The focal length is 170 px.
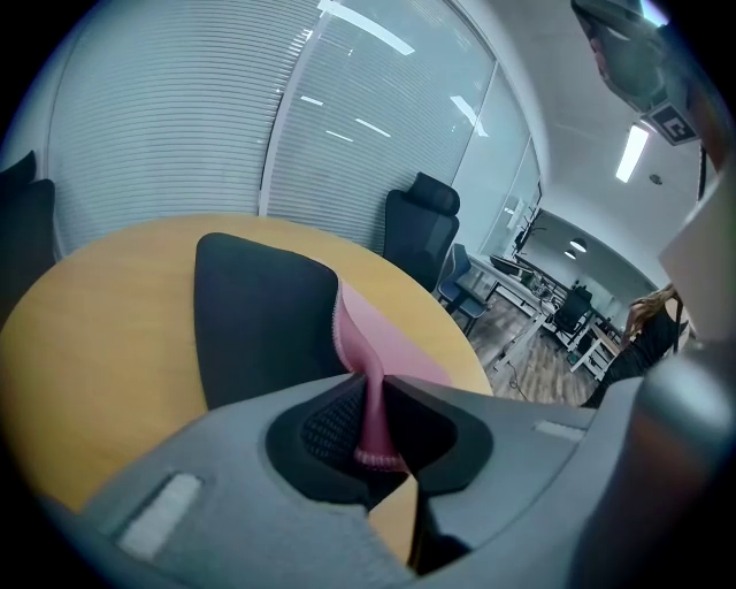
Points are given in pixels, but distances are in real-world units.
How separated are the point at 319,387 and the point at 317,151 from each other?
83.3 cm

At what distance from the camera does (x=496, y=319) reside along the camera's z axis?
2.429m

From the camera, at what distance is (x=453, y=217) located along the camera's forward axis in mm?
1023

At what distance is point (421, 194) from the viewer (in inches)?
34.76

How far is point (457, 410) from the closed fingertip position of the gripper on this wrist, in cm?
5.9

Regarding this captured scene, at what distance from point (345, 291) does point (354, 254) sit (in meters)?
0.236

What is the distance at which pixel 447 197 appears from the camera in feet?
3.021

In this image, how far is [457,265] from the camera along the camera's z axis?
136.4 centimetres

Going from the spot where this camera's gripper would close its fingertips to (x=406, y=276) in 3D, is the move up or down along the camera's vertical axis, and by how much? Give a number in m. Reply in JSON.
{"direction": "up", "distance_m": 0.097}

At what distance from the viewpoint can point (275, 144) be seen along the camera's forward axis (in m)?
0.481

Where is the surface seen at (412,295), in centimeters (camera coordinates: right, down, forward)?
(10.5, 1.1, 42.6)

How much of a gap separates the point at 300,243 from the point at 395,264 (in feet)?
2.000

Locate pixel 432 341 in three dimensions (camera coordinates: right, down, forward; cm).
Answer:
(11.2, 9.0, 29.4)

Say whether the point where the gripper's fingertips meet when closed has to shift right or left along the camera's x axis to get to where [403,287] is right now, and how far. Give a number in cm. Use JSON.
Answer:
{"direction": "right", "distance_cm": 7.9}

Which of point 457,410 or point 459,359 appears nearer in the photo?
point 457,410

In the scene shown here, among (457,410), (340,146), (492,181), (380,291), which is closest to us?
(457,410)

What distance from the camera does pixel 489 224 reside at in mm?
1659

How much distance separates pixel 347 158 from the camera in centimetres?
66.9

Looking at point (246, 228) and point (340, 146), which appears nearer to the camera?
point (246, 228)

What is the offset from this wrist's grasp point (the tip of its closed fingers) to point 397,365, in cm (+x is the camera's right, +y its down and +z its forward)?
(2.9, 4.7, 11.2)

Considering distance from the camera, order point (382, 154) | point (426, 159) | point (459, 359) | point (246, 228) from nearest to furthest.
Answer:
point (459, 359), point (246, 228), point (382, 154), point (426, 159)

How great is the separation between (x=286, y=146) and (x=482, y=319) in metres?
2.818

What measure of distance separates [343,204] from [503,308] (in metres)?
3.580

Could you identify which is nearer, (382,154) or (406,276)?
(406,276)

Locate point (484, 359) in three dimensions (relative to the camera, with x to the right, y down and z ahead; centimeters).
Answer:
(117.9, 71.0, 153.1)

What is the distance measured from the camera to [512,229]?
2104mm

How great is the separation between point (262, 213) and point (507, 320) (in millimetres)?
3539
